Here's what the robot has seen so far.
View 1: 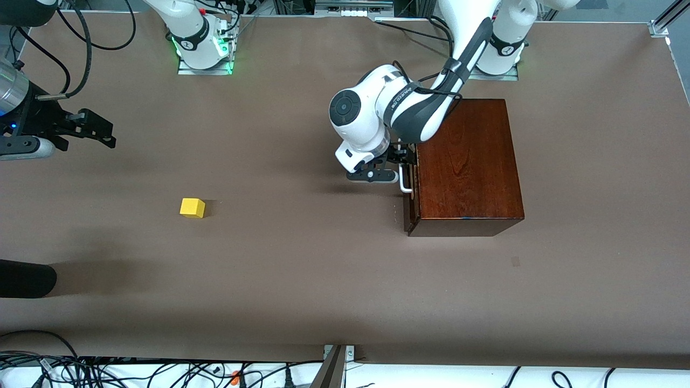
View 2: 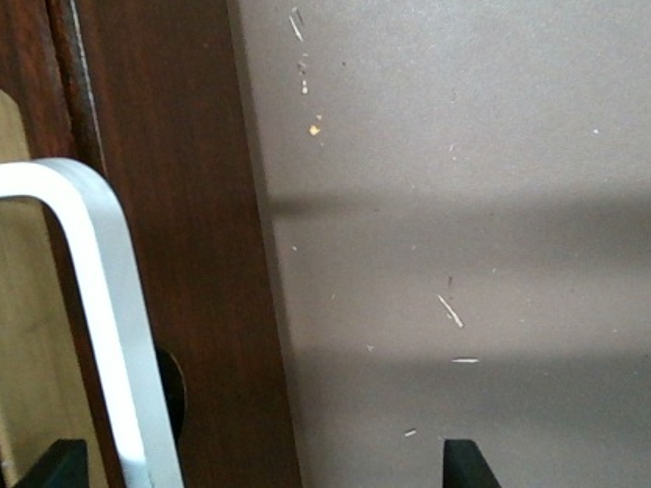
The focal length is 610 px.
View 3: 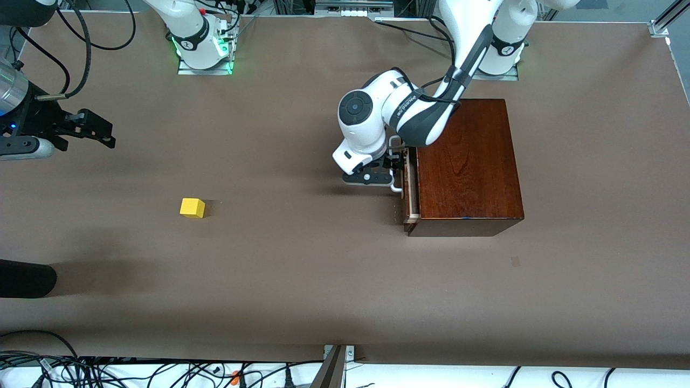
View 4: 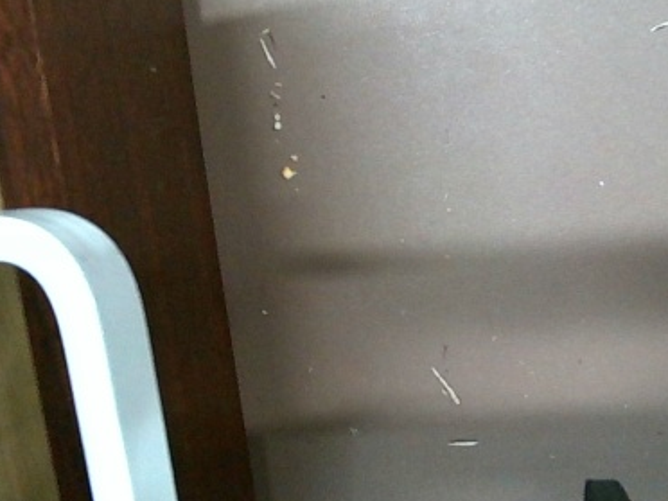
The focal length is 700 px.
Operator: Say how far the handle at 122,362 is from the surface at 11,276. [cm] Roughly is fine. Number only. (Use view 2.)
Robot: 3
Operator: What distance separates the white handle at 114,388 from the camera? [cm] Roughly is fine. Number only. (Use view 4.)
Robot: 12
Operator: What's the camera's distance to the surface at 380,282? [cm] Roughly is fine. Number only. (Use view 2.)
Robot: 28
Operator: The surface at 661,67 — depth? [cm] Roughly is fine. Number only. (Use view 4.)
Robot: 22
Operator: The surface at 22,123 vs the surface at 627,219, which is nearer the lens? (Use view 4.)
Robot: surface at 22,123
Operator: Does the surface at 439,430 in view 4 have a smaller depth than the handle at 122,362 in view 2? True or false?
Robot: false
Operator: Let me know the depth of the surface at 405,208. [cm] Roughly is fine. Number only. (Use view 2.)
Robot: 27
